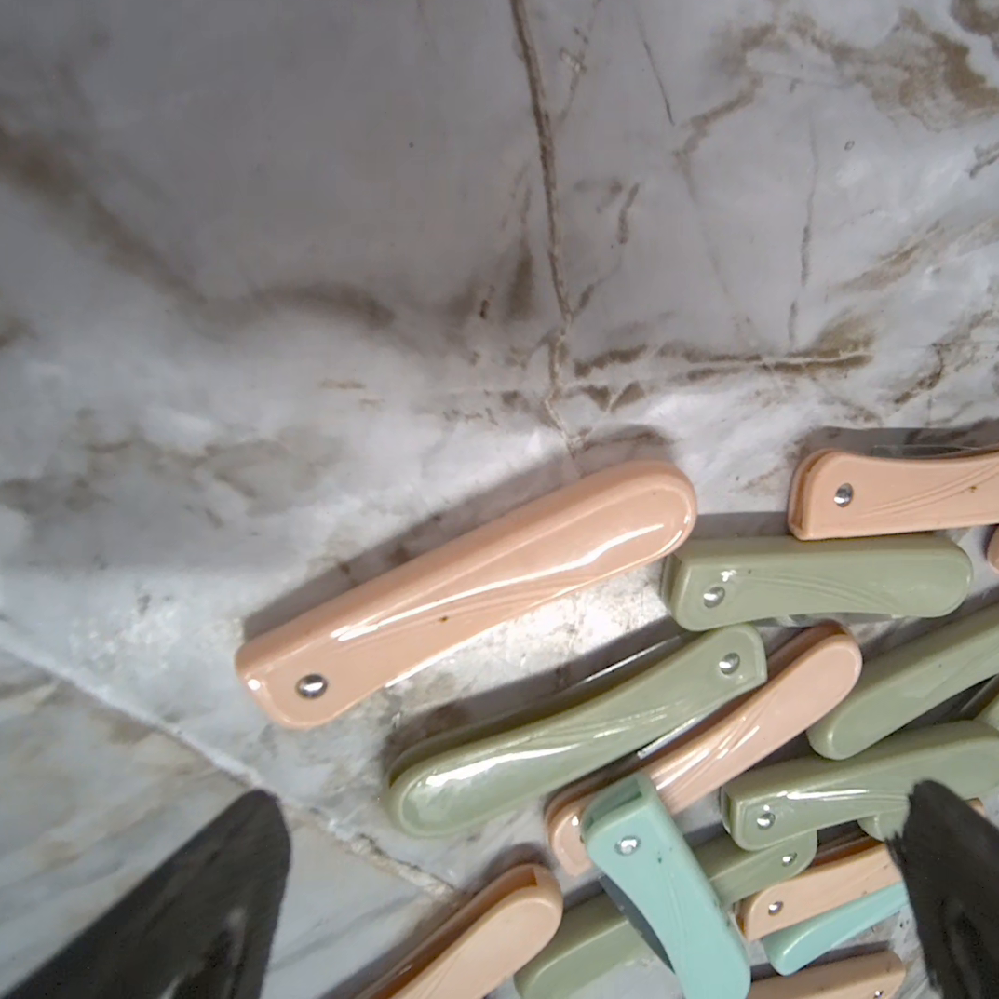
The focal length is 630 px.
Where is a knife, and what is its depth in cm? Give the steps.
Location: (614, 519)
Opposite edges: (255, 697), (689, 482)
Size in pixels = √((689 - 255)² + (697 - 482)²) = 484 px
Physical size ≈ 9.6 cm
Depth = focal length · physical size / size in pixels = 630 · 9.6 / 484 = 12.5 cm
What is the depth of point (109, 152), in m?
0.10
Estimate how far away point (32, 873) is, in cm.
12.6
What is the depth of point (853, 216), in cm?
14.4
